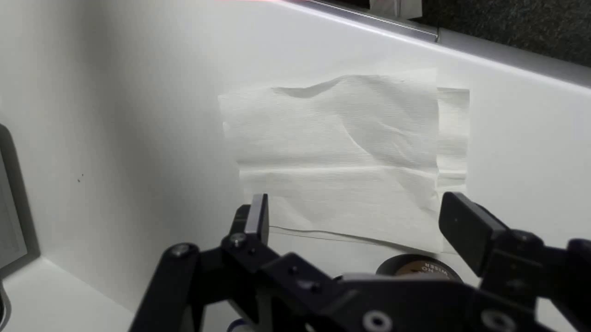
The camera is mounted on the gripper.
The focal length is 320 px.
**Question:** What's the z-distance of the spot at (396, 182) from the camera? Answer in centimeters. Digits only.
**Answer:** 28.7

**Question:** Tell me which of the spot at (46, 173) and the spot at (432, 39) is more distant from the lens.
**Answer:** spot at (46, 173)

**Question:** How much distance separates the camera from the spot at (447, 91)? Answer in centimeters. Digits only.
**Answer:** 24.2

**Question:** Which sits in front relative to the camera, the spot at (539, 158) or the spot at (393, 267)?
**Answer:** spot at (539, 158)

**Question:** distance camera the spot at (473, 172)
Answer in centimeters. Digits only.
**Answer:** 25.9

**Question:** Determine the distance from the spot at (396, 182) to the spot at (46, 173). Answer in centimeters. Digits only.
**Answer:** 54.3

